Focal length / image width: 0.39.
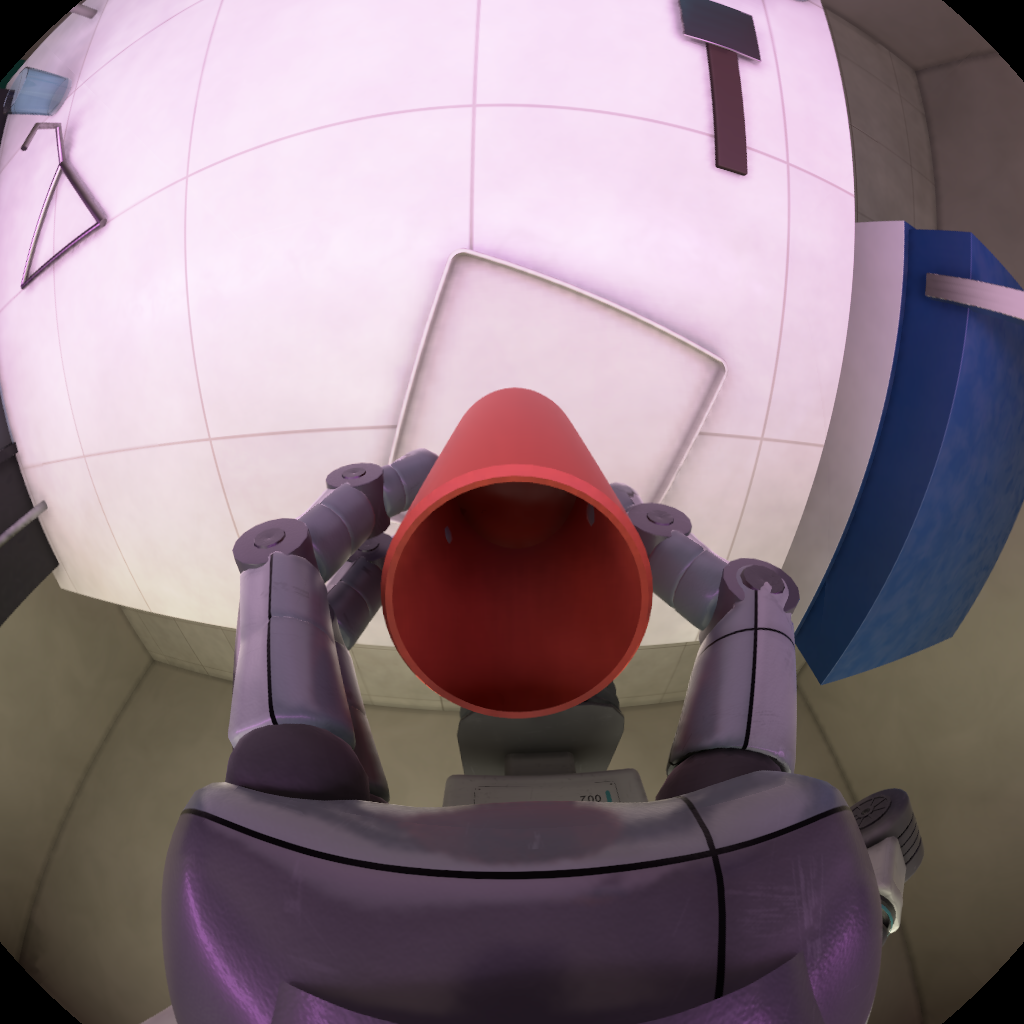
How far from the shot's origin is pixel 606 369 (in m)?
0.332

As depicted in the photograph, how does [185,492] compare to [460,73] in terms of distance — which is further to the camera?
[185,492]

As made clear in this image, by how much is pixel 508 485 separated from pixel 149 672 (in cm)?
324.3

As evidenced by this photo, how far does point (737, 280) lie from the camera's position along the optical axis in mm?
288

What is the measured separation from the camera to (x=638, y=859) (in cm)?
2.3

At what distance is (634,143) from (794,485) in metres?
0.397

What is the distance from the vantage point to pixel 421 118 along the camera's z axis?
218 millimetres

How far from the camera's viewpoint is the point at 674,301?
0.303 meters

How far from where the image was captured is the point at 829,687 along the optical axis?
1.666 metres

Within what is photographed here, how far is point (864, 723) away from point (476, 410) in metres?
2.485

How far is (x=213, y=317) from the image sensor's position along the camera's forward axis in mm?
292

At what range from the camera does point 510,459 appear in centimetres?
6.5

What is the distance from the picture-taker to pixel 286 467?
376 millimetres

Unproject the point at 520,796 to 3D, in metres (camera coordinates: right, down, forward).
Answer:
(0.014, 0.470, 0.551)

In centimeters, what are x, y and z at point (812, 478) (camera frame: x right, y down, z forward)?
(35.9, -4.0, 38.8)

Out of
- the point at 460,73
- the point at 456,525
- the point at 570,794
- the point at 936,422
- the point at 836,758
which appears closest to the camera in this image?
the point at 456,525

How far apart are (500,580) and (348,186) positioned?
350 millimetres

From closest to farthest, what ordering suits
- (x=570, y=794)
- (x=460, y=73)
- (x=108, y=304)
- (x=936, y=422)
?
(x=460, y=73), (x=108, y=304), (x=936, y=422), (x=570, y=794)

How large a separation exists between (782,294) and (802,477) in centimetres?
21.2

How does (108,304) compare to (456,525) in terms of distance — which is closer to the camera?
(456,525)

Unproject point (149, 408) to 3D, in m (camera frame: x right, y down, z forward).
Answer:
(-0.431, -0.123, 0.331)

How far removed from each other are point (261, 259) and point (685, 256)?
1.261 ft

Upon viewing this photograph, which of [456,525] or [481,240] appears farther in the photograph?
[481,240]
